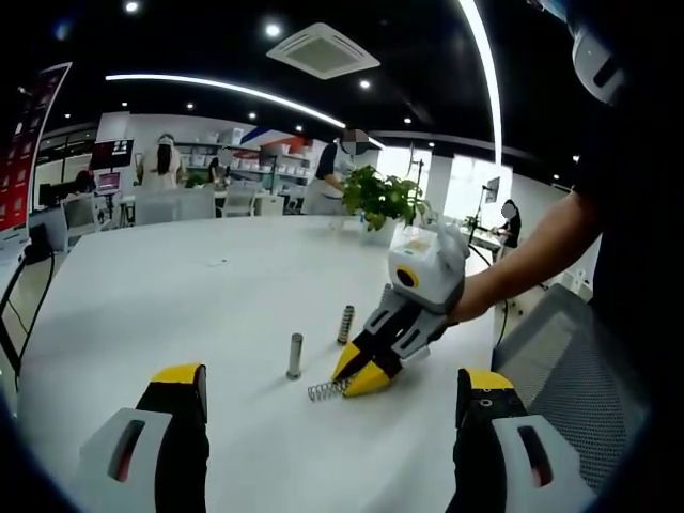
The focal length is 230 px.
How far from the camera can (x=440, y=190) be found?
477.2cm

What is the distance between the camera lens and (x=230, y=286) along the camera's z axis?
0.397 meters

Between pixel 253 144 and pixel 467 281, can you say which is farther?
pixel 253 144

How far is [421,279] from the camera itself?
0.201 m

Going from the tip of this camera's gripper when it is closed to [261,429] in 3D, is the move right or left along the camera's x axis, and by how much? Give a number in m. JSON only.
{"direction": "left", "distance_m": 0.071}

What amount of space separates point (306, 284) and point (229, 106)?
5.621m

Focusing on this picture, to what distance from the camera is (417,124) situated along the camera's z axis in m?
4.049

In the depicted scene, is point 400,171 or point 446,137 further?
point 400,171

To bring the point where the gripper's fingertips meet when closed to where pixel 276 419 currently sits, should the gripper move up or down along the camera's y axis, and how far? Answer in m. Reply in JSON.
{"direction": "down", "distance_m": 0.083}

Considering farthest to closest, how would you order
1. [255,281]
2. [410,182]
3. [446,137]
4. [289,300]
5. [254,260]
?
1. [446,137]
2. [410,182]
3. [254,260]
4. [255,281]
5. [289,300]

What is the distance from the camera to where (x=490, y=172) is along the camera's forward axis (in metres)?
3.961

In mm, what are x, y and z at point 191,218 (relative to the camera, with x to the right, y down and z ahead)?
(-747, -242, 971)

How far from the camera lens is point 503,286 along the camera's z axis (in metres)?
0.223

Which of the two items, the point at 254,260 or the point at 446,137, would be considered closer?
the point at 254,260

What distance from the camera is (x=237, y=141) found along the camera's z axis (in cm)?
436.1

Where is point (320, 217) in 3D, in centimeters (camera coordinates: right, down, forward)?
(-11.5, -31.9, 147.2)

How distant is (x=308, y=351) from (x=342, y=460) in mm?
153

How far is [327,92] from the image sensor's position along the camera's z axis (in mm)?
3450

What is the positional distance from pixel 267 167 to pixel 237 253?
416.6 cm

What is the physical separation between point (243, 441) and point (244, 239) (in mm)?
672

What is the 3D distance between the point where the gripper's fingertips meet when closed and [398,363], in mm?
113

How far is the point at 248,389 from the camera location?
194 mm

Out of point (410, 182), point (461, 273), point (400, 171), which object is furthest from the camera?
point (400, 171)

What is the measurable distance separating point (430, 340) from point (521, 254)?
6.66 inches

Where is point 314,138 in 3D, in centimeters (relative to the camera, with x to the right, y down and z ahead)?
(-61.2, -342.9, 539.5)

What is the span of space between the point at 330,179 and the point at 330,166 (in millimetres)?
99

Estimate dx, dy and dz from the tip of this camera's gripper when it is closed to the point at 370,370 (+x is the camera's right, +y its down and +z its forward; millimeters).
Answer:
(29, 47, 93)
